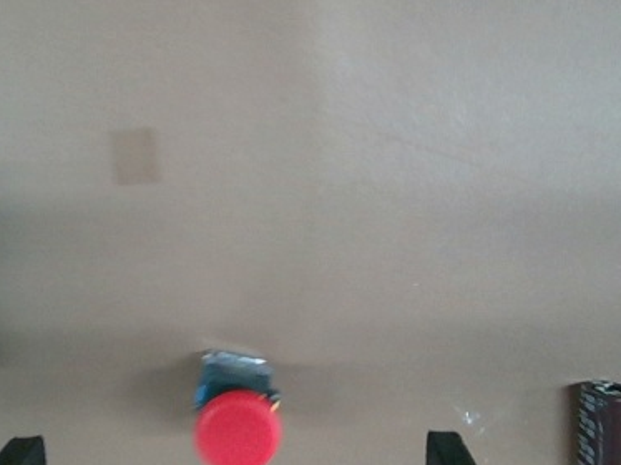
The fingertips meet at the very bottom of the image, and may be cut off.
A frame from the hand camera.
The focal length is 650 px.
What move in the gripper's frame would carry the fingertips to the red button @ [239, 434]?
left by 0.8 cm, down by 5.1 cm, forward by 12.1 cm
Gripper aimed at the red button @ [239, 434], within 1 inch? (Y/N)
N
